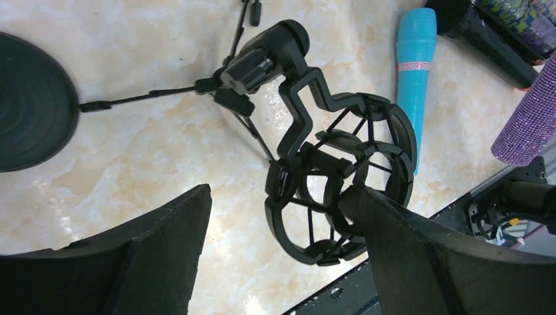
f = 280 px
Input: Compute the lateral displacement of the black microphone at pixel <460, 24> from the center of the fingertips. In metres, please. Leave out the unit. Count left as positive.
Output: -0.219
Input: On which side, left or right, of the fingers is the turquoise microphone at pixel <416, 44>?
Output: right
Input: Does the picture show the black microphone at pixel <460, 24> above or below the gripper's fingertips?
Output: above
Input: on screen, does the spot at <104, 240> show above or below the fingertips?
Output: below
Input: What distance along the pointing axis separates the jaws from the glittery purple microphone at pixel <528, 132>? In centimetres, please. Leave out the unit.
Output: 10.8
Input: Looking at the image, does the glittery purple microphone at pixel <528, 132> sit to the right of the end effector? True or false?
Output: true
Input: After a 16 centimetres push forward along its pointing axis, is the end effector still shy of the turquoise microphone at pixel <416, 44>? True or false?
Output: true
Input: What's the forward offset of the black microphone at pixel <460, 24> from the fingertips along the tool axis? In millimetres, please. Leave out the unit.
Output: 268
